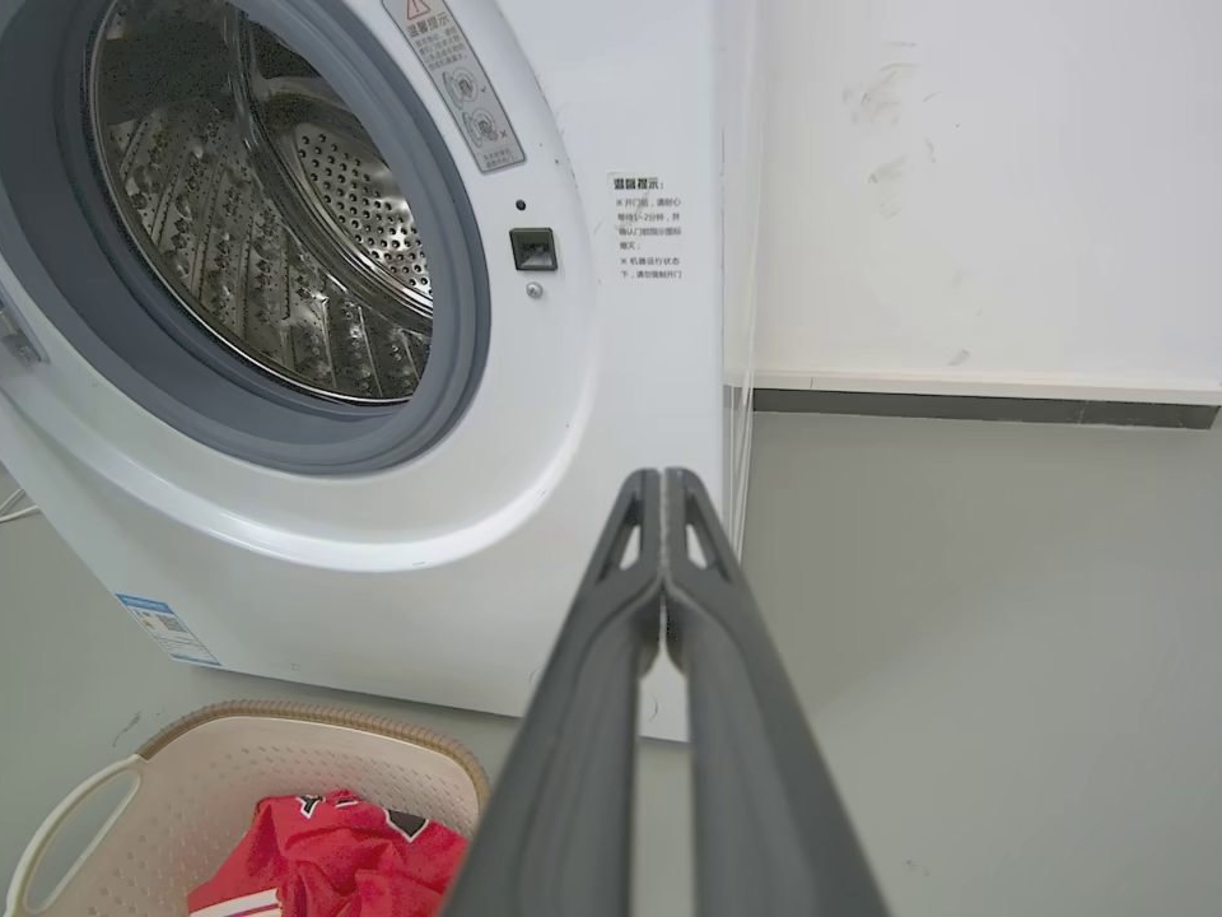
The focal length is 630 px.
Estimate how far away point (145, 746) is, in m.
0.47
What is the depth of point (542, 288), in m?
0.34
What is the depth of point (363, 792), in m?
0.53
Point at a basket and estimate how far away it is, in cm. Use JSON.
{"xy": [139, 836], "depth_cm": 46.2}
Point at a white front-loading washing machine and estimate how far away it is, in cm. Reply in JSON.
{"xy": [326, 240], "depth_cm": 72.9}
